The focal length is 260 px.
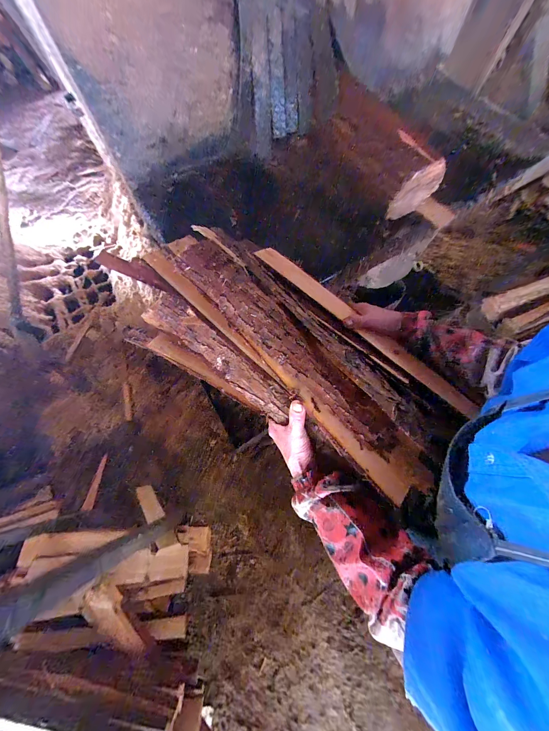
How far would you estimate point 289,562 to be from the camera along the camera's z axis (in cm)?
116.3

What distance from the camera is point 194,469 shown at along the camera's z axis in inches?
49.92

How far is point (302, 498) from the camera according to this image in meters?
0.36

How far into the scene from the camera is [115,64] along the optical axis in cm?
54.3

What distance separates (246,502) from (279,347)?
1.15 m

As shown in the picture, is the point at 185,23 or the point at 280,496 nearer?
the point at 185,23

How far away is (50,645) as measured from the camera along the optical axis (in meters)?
0.73

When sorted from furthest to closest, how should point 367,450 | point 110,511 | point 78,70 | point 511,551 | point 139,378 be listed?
point 139,378 > point 110,511 > point 78,70 > point 367,450 > point 511,551

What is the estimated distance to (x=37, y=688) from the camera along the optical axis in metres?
0.64

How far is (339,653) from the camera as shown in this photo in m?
1.06

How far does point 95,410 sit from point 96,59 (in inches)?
53.91

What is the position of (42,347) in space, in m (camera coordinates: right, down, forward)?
(-1.348, -0.105, 1.490)

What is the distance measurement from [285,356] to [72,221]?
264.8 cm

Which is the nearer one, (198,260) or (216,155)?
(198,260)

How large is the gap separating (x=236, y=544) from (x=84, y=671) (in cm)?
59.1

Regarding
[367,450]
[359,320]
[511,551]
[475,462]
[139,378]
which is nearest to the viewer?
[511,551]

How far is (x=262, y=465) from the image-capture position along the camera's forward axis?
4.370ft

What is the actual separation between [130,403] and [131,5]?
4.426 ft

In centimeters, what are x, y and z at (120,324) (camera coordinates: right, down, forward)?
(-90.5, -24.2, 150.8)

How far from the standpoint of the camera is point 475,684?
0.522 ft

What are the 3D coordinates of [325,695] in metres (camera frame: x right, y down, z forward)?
(0.202, 1.301, 1.010)

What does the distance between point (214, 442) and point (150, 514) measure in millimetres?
400

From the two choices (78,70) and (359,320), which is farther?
(78,70)
